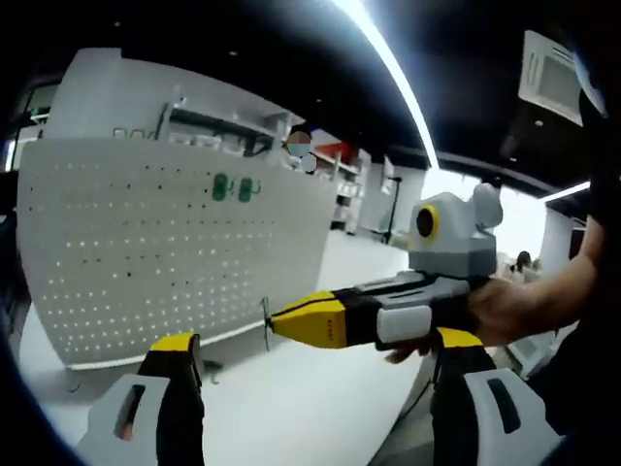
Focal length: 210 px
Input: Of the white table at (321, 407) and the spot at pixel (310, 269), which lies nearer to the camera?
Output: The white table at (321, 407).
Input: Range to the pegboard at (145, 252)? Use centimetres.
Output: 22.8 cm.
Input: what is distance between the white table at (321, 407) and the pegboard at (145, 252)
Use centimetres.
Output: 37.3 cm.
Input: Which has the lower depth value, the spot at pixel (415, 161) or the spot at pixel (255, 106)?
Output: The spot at pixel (255, 106).
